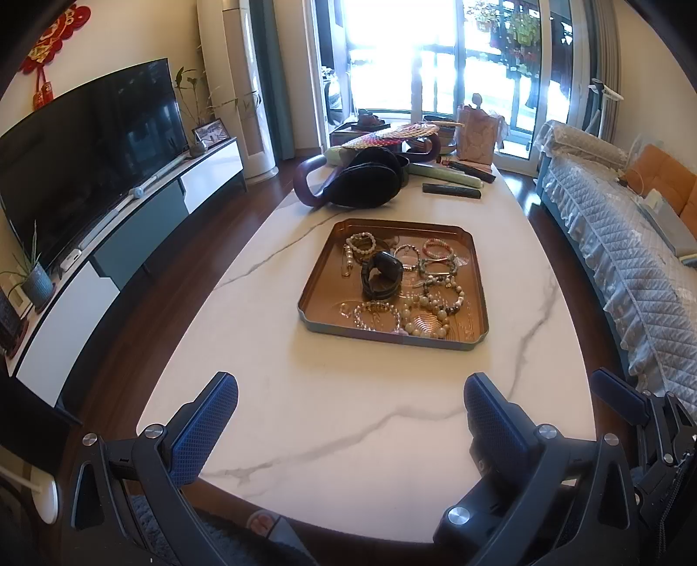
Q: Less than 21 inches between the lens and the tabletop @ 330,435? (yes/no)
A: Yes
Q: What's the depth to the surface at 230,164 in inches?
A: 56.2 inches from the camera.
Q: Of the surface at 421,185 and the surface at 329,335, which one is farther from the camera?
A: The farther one is the surface at 421,185.
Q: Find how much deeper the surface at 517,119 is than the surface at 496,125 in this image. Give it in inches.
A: The surface at 517,119 is 62.0 inches farther back.
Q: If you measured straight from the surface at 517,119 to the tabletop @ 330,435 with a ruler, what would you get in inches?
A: Roughly 143.3 inches in a straight line.
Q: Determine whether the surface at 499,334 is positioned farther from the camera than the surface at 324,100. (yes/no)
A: No
